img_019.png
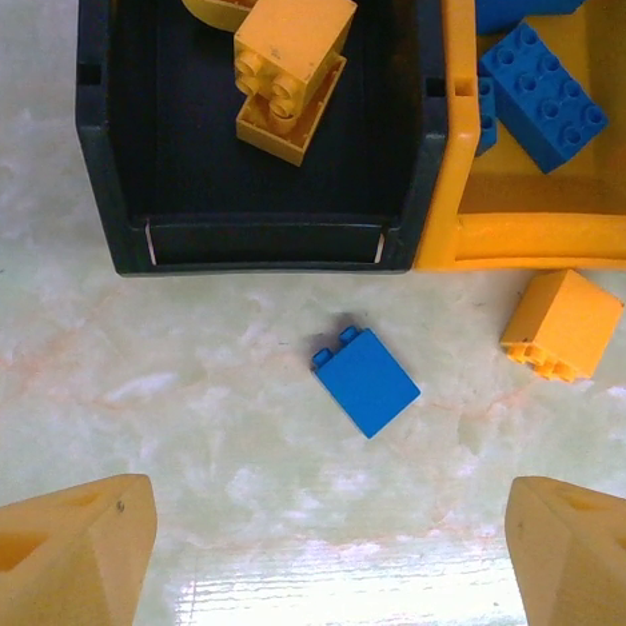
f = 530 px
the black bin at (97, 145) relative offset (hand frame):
75 mm left, 36 mm up and 99 mm forward
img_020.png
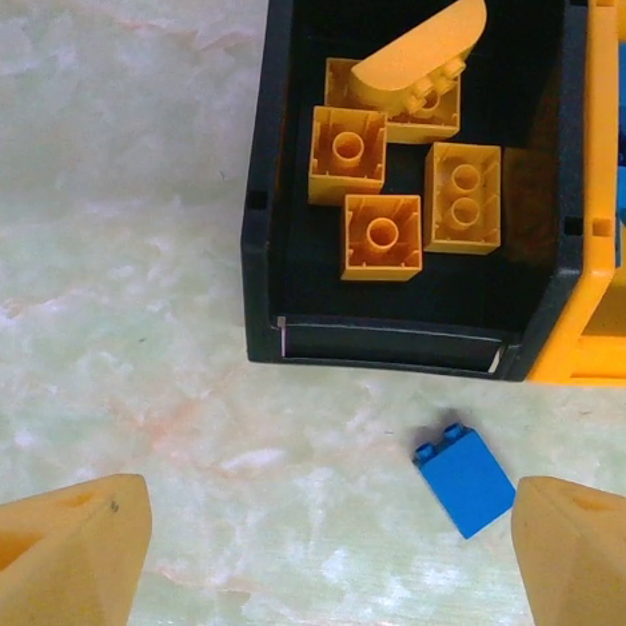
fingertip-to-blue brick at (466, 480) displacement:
61 mm right, 112 mm down and 100 mm forward
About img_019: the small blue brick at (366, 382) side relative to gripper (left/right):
right
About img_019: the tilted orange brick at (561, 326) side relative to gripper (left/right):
right
